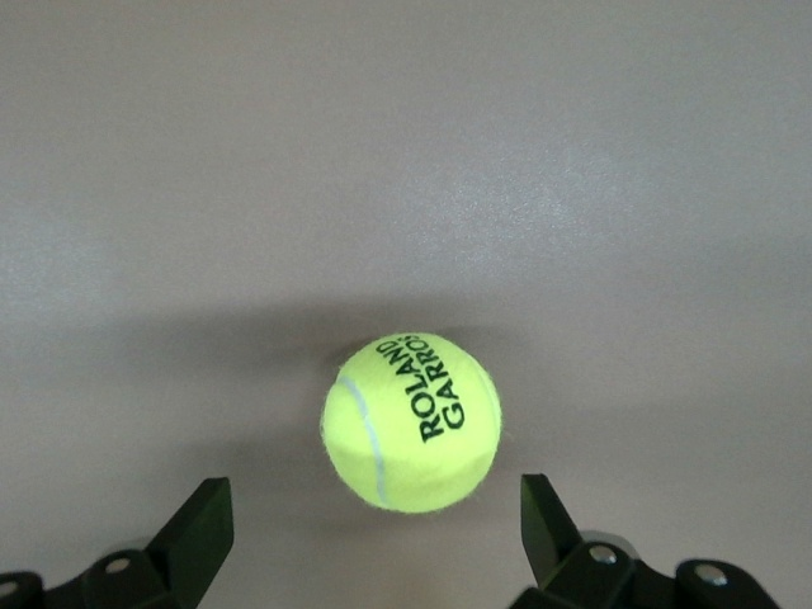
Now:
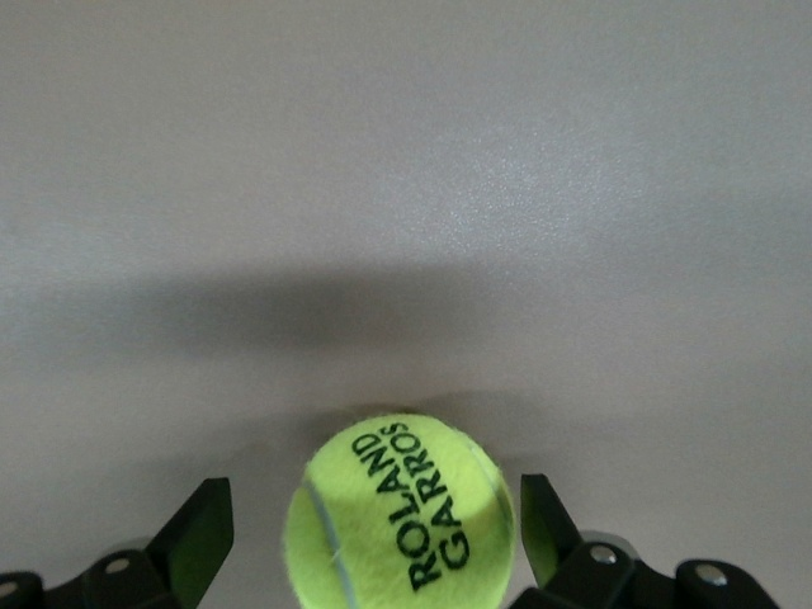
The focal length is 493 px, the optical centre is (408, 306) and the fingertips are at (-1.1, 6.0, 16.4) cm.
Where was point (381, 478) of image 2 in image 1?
[399, 365]
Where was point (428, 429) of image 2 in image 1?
[434, 339]
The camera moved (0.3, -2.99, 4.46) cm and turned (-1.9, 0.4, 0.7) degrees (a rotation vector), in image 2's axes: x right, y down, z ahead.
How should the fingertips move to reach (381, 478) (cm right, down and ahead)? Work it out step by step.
Same point in image 1: (399, 365)
Lens distortion: small
With the camera's turn undone = (399, 365) rotated by (1.9, -0.4, -0.7) degrees = (396, 349)
Parallax in y = 349 − 478 = -129 px
Pixels from centre = 349 − 306 = 43 px
Depth = (focal length × move down − pixels from centre × move ahead) ÷ parallax = (493 × (-2.99) − 43 × 4.46) ÷ (-129) = (-1474.07 − 191.78) ÷ (-129) = -1665.85 ÷ (-129) = 12.9 cm
Right of the camera = (x − centre x) × depth ÷ focal length = (381 − 408) × 12.9 ÷ 493 = -0.7 cm
Down from the camera = (y − centre y) × depth ÷ focal length = (478 − 306) × 12.9 ÷ 493 = 4.5 cm
From the fingertips = (right, down, depth) − fingertips = (-0.7, 4.5, 12.9) − (-1.1, 6.0, 16.4) = (0.4, -1.5, -3.5) cm
Between the fingers? no
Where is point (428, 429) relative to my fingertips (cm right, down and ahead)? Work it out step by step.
Same point in image 1: (434, 339)
Lens distortion: small
With the camera's turn undone = (434, 339) rotated by (1.9, -0.4, -0.7) degrees = (431, 322)
Parallax in y = 322 − 429 = -107 px
Pixels from centre = 322 − 306 = 16 px
Depth = (focal length × move down − pixels from centre × move ahead) ÷ parallax = (493 × (-2.99) − 16 × 4.46) ÷ (-107) = (-1474.07 − 71.36) ÷ (-107) = -1545.43 ÷ (-107) = 14.4 cm
Right of the camera = (x − centre x) × depth ÷ focal length = (428 − 408) × 14.4 ÷ 493 = 0.6 cm
Down from the camera = (y − centre y) × depth ÷ focal length = (429 − 306) × 14.4 ÷ 493 = 3.6 cm
From the fingertips = (right, down, depth) − fingertips = (0.6, 3.6, 14.4) − (-1.1, 6.0, 16.4) = (1.7, -2.4, -2.0) cm
Between the fingers? no
